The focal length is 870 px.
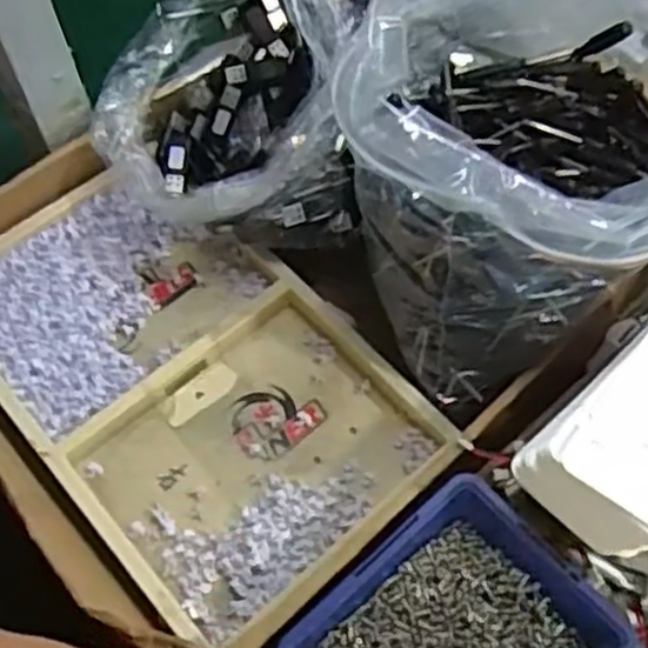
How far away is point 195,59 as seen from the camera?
65.1 centimetres

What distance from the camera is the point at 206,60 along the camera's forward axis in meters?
0.652

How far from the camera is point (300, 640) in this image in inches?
17.51

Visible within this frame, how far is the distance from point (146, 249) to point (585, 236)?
0.325 metres

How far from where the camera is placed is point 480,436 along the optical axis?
502mm

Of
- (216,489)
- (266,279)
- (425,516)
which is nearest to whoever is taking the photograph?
(425,516)

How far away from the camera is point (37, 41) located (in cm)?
55.6

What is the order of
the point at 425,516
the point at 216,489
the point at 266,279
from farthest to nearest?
the point at 266,279 → the point at 216,489 → the point at 425,516

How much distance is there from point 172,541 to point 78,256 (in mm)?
216

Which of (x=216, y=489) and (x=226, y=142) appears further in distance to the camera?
(x=226, y=142)

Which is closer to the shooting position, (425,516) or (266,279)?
(425,516)

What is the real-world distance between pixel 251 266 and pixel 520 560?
0.895 feet

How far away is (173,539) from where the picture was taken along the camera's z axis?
20.36 inches

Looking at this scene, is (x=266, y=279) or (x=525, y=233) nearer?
(x=525, y=233)

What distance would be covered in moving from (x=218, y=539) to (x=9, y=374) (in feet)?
0.584

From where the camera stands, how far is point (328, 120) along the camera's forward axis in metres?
0.547

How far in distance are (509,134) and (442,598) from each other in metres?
0.288

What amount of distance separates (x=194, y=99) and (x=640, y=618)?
0.461m

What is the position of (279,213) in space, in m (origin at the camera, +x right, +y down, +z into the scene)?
(-0.029, -0.072, 0.568)

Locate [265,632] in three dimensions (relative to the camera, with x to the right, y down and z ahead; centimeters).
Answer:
(-3.0, 15.6, 44.7)

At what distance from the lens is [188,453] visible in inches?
21.53

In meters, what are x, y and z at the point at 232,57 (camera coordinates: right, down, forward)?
(-0.068, -0.199, 0.648)

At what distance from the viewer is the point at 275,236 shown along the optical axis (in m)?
0.581
